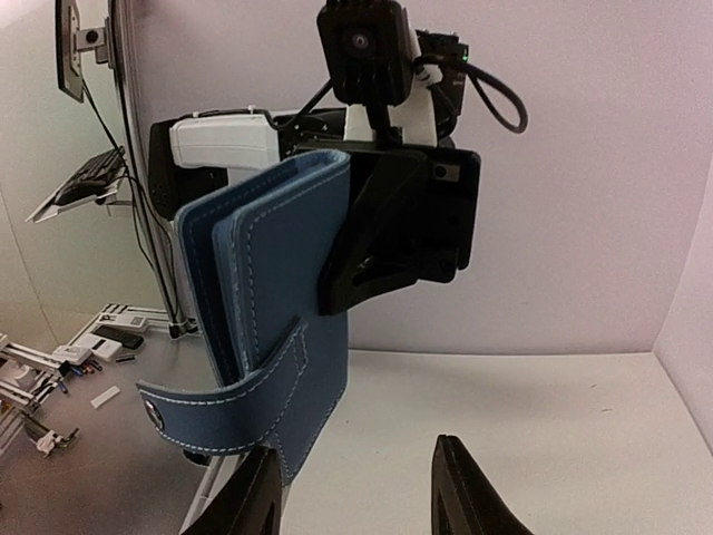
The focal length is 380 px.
On which side, left or right, of the fingers is the wallet seen at (259,236)?
Answer:
The side of the gripper that the wallet seen at (259,236) is on is the left.
How much reach is still needed along the approach axis to get level with the wallet seen at (259,236)?
Answer:
The forward offset of the wallet seen at (259,236) from the gripper's fingertips along the tool axis is 2.6 centimetres.
